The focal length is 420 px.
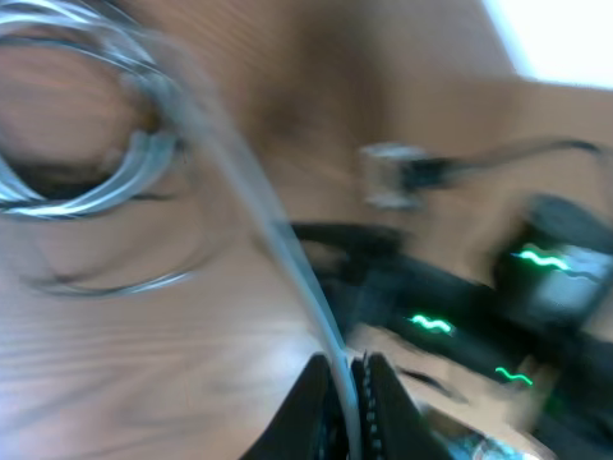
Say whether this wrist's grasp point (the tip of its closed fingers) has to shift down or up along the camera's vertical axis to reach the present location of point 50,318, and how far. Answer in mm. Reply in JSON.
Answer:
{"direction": "down", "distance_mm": 22}

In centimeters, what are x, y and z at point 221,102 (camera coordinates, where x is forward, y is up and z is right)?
(31.2, 9.3, -6.1)

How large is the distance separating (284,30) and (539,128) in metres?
0.772

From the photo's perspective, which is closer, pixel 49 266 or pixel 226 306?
pixel 49 266

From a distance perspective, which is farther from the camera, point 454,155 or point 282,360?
point 454,155

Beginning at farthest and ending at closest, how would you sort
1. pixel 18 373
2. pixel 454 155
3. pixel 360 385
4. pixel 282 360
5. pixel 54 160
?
pixel 454 155 → pixel 282 360 → pixel 18 373 → pixel 54 160 → pixel 360 385

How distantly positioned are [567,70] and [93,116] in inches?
35.26

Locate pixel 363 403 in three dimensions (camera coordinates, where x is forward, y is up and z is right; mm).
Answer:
(74, -31, 10)

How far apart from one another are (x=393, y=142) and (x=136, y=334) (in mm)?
336

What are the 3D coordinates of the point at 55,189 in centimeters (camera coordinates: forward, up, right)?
(25.5, 2.3, -14.5)

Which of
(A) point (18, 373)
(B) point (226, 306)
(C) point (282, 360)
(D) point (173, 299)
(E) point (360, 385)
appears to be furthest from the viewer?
(C) point (282, 360)

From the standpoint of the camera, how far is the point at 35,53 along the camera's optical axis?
0.229 metres

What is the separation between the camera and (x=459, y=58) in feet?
1.754

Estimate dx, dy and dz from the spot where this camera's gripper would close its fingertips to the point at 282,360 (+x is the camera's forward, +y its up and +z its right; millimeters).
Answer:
(367, -111, -34)

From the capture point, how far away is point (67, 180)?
0.846 ft

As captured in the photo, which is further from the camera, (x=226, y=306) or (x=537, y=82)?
(x=537, y=82)

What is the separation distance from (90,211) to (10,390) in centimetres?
12.0

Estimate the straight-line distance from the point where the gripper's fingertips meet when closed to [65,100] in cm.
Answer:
23.2

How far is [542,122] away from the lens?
87.3 centimetres

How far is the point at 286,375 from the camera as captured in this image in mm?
474

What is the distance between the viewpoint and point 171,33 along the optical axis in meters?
0.273

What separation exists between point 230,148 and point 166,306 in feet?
0.432

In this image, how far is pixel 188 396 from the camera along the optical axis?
37.8 cm

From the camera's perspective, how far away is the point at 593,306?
20.5 cm

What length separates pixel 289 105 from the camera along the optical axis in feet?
1.172

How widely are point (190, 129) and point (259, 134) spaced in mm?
62

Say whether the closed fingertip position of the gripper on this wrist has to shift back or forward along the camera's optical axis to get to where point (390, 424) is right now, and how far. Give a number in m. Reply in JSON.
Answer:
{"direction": "back", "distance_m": 0.033}
